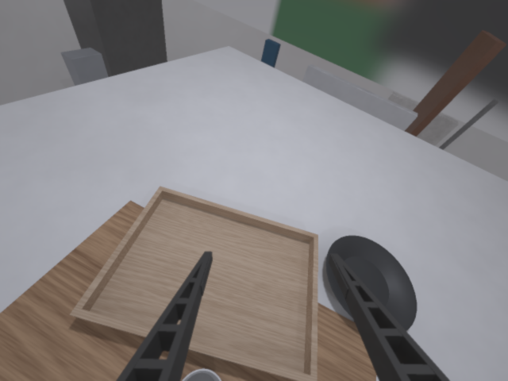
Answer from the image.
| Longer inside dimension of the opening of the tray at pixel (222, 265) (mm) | 251mm |
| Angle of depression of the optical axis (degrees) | 49° |
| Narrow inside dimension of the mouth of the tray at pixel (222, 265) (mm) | 169mm |
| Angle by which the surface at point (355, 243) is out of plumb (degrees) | 64° |
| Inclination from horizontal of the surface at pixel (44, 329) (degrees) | 0° |
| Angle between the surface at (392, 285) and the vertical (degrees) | 62° |
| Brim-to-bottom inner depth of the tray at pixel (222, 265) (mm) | 19mm |
